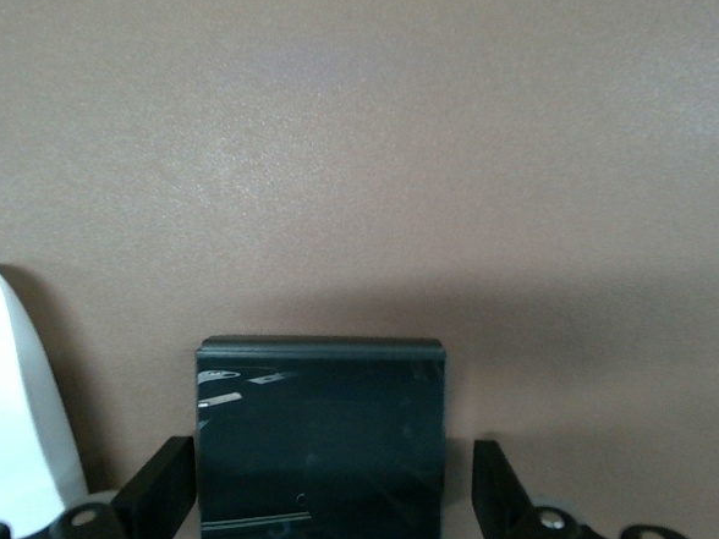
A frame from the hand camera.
Question: From this vantage point, how far off is the phone at [320, 456]? Measure in inches.
Answer: roughly 5.4 inches

Question: What is the Euclidean distance between the phone at [320, 456] and the spot at pixel [347, 87]? Measure in inches.
Answer: roughly 4.4 inches

Question: depth of the spot at pixel [664, 298]
Measure in inches.
Answer: roughly 5.8 inches

Question: From this vantage point, how far off is the spot at pixel [623, 119]? Measure in inches.
Answer: roughly 5.8 inches

Question: Distance of the spot at pixel [50, 207] from the lens? Measure in inches.
Answer: roughly 6.1 inches

Question: Compute the depth of the spot at pixel [676, 141] in camera coordinates. Measure in inches.
Answer: roughly 5.8 inches

Question: Estimate how far from the lens the spot at pixel [618, 122] is. Measure in inches.
Answer: roughly 5.8 inches

Question: Tell me the distance from the camera to the spot at pixel [347, 87]. Measure in inches.
Answer: roughly 5.9 inches

